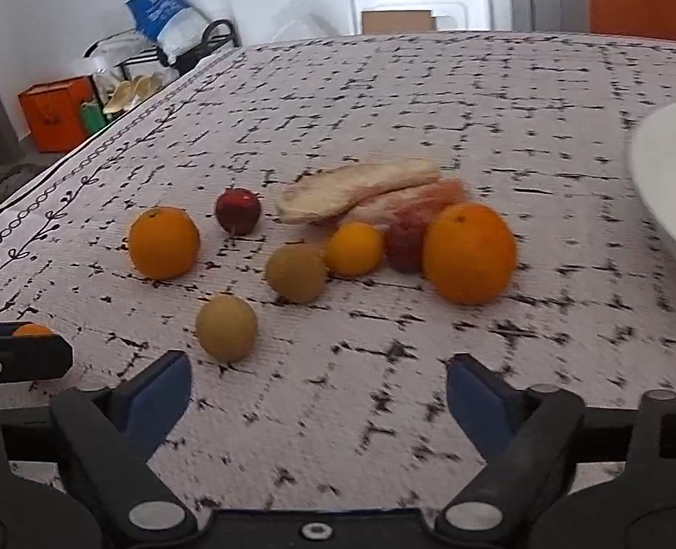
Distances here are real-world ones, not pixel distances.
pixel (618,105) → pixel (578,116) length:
1.5 inches
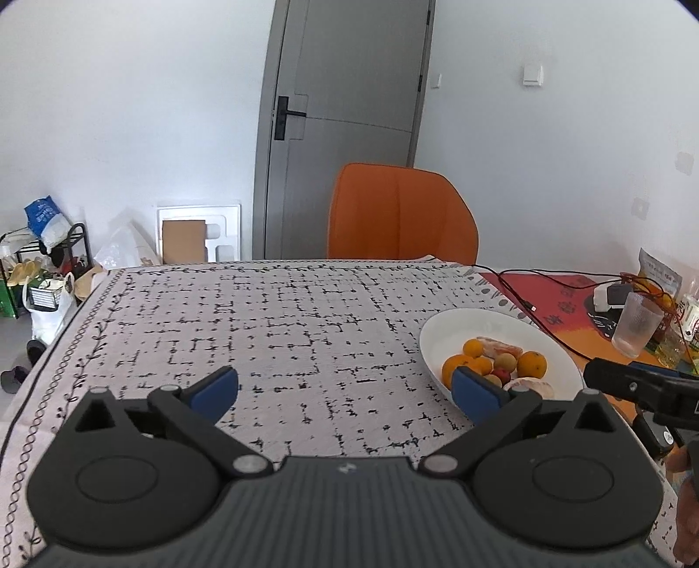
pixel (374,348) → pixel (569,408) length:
12.1 inches
